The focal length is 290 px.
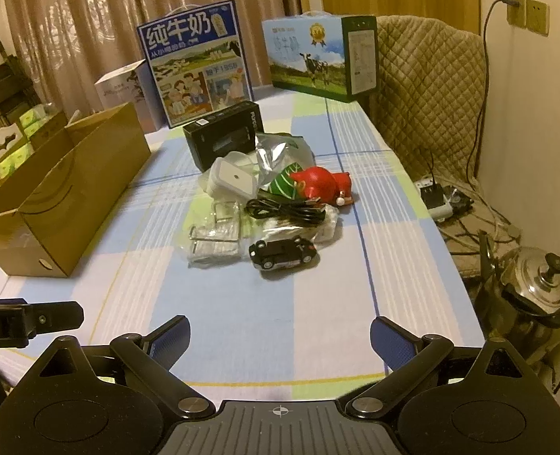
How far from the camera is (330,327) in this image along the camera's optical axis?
0.244 metres

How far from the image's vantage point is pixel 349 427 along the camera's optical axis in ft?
0.155

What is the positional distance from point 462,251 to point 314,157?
49.0 cm

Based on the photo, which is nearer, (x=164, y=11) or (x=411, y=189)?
(x=411, y=189)

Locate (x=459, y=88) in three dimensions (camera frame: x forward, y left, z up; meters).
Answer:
(0.710, -0.542, 0.433)

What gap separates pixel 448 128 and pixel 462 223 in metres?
0.308

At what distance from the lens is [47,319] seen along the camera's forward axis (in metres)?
0.129

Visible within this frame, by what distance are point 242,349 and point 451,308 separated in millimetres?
193

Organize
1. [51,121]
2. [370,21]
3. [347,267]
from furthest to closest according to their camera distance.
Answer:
1. [51,121]
2. [370,21]
3. [347,267]

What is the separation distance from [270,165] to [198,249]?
0.535 feet

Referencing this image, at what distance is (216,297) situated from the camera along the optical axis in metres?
0.287

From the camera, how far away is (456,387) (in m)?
0.054

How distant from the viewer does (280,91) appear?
74.6 centimetres

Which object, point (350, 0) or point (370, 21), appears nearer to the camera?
point (370, 21)

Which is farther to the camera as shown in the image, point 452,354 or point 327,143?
point 327,143

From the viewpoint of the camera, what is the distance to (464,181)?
0.855 meters

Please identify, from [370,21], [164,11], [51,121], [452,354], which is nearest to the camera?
[452,354]

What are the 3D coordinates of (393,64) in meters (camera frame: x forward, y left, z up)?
(0.692, -0.312, 0.460)

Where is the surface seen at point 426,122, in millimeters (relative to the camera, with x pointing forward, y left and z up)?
(789, -446, 328)

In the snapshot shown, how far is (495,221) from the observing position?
28.09 inches

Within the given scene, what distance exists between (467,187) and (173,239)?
88.7 centimetres

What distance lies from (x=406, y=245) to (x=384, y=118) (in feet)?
2.006

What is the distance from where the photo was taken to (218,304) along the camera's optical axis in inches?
11.07
